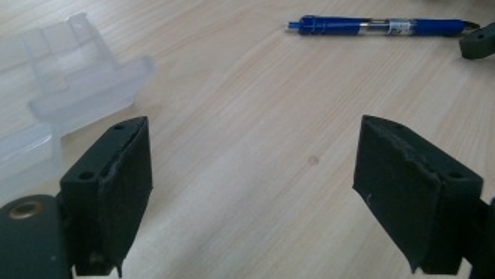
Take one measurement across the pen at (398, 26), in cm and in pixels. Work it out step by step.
True size ≈ 14.4 cm
Edge pixels: (288, 25), (476, 27)
Size in pixels = sqrt((476 - 288)^2 + (27 - 25)^2) = 188 px
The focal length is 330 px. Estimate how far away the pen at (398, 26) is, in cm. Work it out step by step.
Depth = focal length * true size / size in pixels = 330 * 14.4 / 188 = 25.3 cm
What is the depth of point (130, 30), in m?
0.23
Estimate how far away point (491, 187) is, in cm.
17.9
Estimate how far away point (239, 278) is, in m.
0.15
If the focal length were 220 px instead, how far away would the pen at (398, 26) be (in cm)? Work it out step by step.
Depth = focal length * true size / size in pixels = 220 * 14.4 / 188 = 16.9 cm
